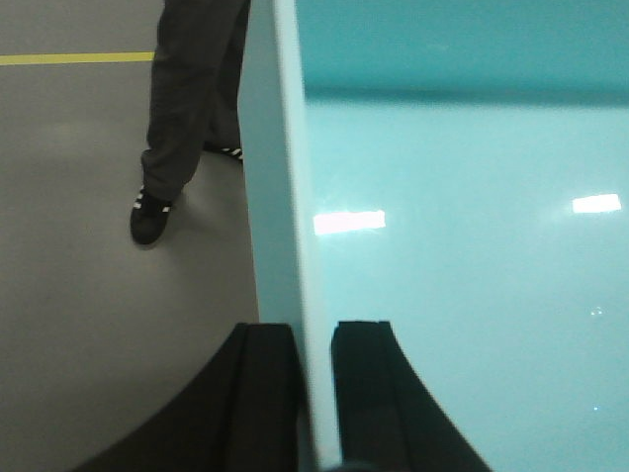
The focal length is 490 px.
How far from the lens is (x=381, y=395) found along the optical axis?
0.289 ft

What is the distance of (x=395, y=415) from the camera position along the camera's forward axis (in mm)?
83

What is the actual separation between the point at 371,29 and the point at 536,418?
0.197 m

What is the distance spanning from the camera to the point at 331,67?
0.757ft

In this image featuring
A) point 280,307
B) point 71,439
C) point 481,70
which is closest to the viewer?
point 280,307

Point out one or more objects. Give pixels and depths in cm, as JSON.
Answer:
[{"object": "blue bin", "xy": [465, 227], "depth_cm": 23.9}]

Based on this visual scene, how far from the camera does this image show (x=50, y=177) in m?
1.374

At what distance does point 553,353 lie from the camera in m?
0.239

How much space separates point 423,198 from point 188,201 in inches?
52.25

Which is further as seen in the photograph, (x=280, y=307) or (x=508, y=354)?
(x=508, y=354)

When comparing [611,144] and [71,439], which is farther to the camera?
[71,439]

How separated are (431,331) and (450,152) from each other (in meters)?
0.083

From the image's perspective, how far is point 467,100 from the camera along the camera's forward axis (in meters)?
0.236

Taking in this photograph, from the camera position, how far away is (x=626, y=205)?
252mm

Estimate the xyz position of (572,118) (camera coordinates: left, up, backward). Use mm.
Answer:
(-137, 63, -263)

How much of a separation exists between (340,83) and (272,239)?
12.2 cm

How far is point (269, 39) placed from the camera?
0.128m

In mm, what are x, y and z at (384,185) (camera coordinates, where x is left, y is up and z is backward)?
(-32, 23, -224)
